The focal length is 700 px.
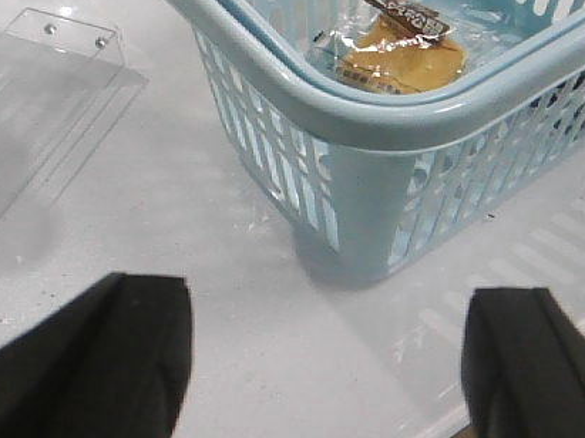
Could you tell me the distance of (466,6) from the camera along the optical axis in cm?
55.6

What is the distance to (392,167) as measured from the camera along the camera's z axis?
0.306m

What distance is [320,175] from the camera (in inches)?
13.89

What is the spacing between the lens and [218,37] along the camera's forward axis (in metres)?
0.296

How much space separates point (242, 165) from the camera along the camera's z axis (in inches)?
19.01

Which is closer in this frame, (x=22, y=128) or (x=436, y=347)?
(x=436, y=347)

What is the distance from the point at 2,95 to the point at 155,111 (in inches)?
4.59

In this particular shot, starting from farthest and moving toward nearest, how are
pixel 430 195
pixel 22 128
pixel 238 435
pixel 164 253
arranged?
pixel 22 128 > pixel 164 253 > pixel 238 435 > pixel 430 195

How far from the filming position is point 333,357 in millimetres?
400

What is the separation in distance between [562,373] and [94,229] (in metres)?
0.403

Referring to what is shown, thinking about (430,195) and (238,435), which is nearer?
(430,195)

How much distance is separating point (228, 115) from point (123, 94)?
13.0 centimetres

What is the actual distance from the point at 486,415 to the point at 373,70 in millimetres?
379

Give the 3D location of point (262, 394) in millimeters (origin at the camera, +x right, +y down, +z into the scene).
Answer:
(-16, 95, 390)

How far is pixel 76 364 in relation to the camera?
9.3 centimetres

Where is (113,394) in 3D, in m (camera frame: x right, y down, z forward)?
(-0.022, 0.021, 0.089)

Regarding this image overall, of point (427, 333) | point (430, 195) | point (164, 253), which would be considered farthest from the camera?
point (164, 253)

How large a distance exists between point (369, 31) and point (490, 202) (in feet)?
0.470

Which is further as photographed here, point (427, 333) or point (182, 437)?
point (427, 333)

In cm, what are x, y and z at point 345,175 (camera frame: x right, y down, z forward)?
(2.5, -2.0, 32.4)

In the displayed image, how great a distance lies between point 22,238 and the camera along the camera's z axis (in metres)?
0.457

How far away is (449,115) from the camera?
25.5 centimetres

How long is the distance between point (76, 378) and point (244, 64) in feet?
0.694
